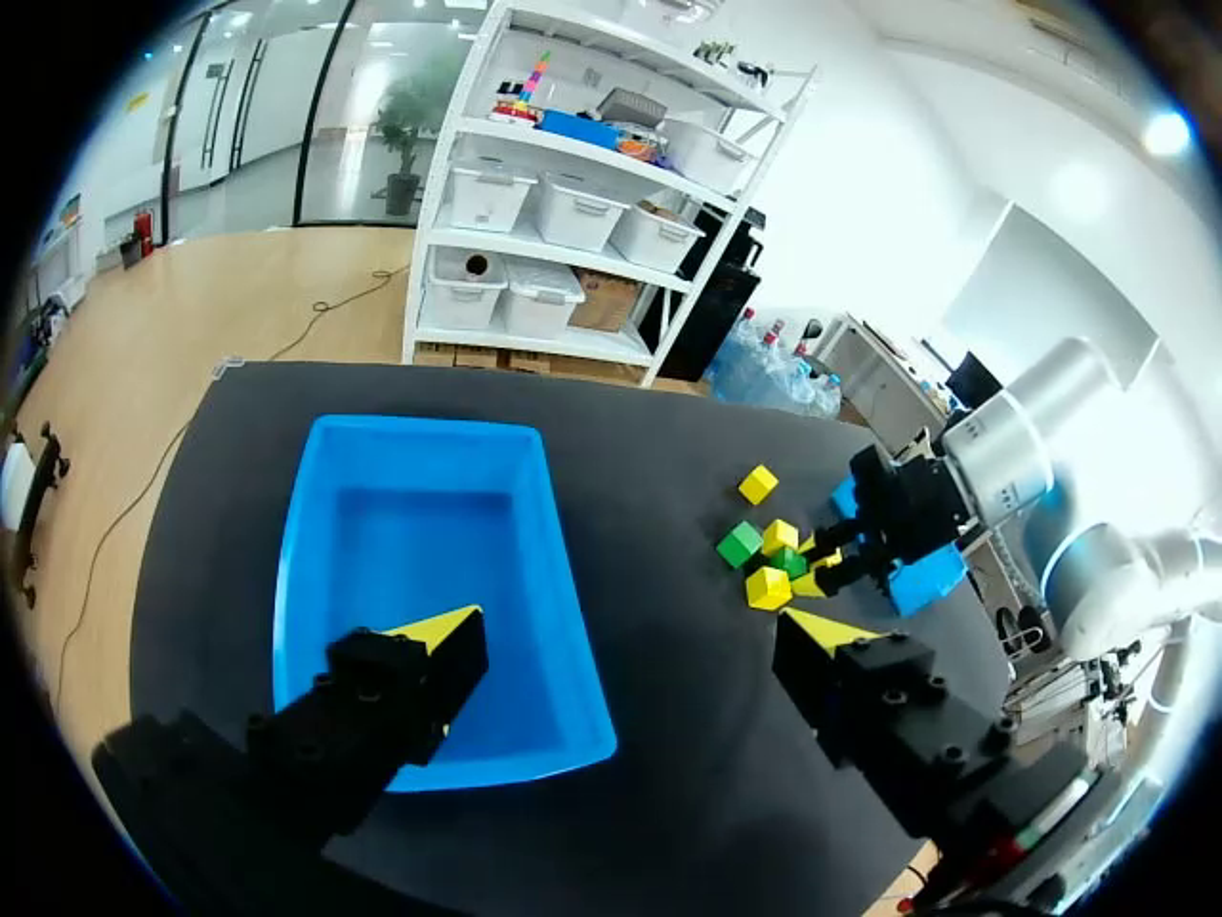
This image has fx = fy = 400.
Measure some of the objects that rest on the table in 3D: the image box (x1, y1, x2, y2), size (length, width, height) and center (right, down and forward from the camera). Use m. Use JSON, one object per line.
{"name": "yellow block", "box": [747, 567, 792, 611], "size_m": [0.037, 0.030, 0.029], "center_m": [0.145, 0.126, 0.343]}

